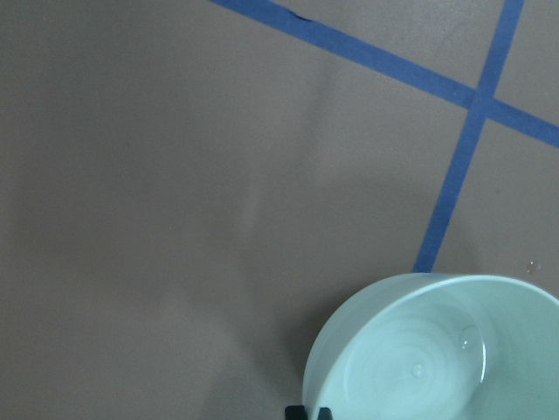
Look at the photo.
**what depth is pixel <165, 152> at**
17.6 cm

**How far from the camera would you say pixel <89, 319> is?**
17.9 cm

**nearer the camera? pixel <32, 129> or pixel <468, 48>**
pixel <32, 129>

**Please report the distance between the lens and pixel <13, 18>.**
16.1 cm

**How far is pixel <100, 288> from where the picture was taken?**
17.8 cm

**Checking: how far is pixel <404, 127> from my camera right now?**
19.2 cm

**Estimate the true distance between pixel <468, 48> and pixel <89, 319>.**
21.5 cm

